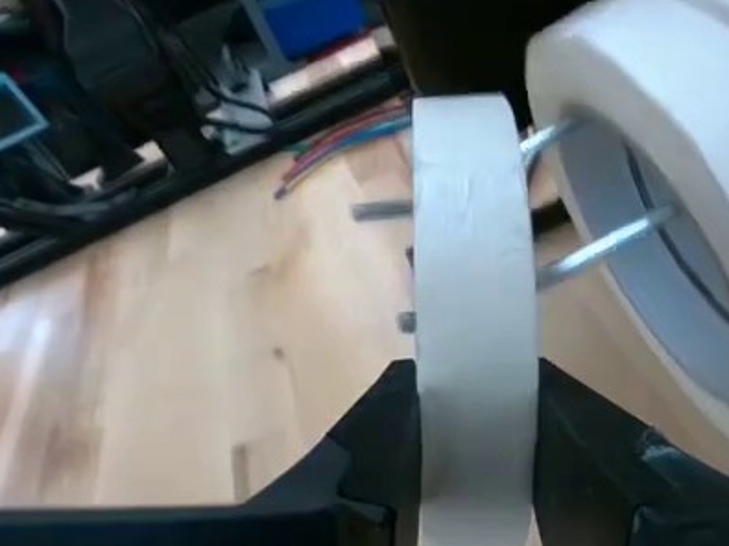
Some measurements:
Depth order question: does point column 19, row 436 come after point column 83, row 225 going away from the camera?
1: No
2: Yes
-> 1: No
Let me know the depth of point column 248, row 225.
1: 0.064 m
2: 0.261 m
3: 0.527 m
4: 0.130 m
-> 3: 0.527 m
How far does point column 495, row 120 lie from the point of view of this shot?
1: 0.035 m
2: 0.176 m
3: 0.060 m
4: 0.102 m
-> 4: 0.102 m
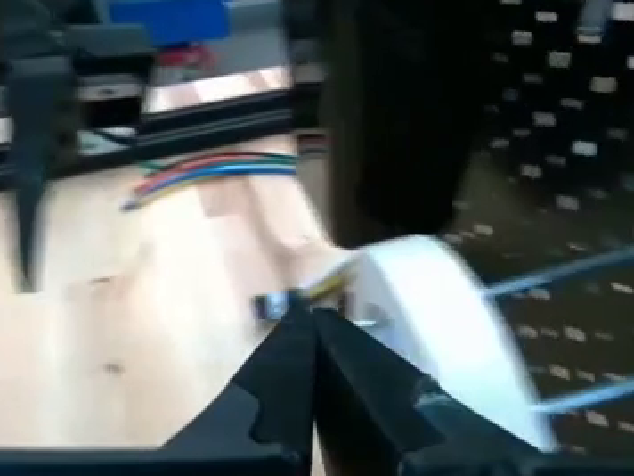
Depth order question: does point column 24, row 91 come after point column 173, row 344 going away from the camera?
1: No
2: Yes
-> 1: No
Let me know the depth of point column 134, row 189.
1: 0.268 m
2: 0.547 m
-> 2: 0.547 m
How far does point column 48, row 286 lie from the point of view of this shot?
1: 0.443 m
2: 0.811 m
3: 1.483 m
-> 1: 0.443 m
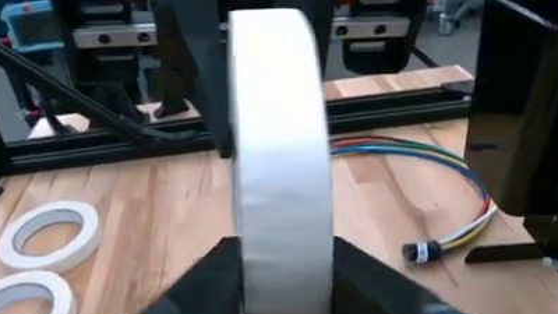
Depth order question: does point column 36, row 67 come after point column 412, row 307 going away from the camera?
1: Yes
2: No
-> 1: Yes
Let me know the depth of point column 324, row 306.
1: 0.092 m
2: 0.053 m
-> 1: 0.092 m
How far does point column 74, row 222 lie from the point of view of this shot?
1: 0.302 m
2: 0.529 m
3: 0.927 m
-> 2: 0.529 m
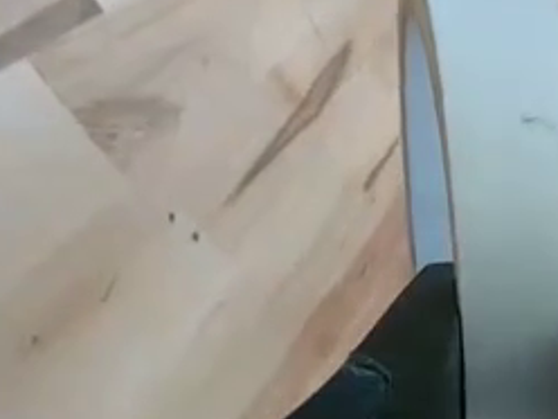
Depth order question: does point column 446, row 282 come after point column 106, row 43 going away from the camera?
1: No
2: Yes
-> 1: No
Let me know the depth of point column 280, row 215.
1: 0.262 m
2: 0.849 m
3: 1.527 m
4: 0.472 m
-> 1: 0.262 m
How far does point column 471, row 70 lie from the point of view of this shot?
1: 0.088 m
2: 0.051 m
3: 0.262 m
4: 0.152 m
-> 1: 0.088 m
